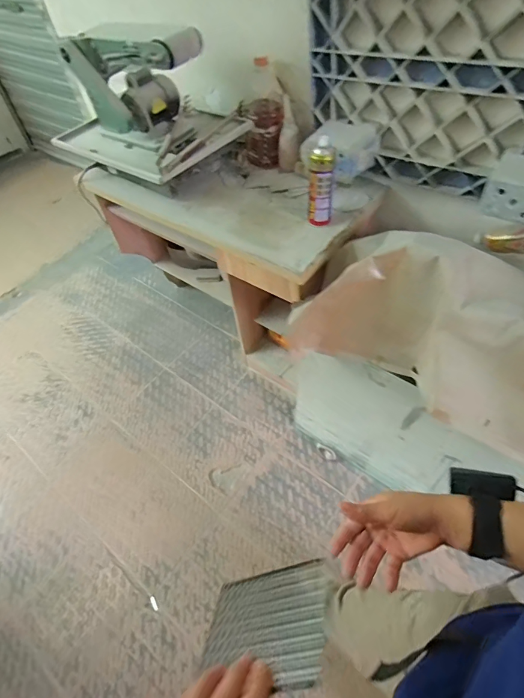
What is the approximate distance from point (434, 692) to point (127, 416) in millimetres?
1421

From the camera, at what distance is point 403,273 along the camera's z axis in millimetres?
899

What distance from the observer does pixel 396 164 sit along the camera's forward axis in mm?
1064

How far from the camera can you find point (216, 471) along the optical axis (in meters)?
1.431

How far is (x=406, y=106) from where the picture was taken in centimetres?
96.1

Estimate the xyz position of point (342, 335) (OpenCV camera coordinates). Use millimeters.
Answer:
(207, -35, 1020)

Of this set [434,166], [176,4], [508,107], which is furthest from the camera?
[176,4]

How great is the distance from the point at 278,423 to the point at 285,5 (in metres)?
1.273

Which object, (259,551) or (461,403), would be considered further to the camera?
(259,551)

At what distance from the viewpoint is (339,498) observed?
1.338 meters

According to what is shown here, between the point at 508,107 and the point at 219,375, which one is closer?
the point at 508,107

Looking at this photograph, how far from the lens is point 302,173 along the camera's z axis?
1.214 m

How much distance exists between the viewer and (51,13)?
1609 mm

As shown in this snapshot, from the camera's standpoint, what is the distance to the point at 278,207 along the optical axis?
45.29 inches

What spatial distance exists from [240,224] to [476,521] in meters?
0.927

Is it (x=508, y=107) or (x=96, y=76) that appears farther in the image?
(x=96, y=76)

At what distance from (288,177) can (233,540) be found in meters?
1.169

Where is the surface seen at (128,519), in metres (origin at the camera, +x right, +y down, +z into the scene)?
(-0.458, 0.583, 1.351)

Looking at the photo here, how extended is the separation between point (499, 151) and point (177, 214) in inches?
32.19

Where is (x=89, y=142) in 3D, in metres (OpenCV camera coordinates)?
(-0.579, -0.692, 1.323)

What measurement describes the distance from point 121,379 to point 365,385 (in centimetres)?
109.0

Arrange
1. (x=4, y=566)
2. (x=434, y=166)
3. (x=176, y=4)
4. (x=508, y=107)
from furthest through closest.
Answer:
(x=4, y=566), (x=176, y=4), (x=434, y=166), (x=508, y=107)

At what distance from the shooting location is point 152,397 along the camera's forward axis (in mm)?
1641
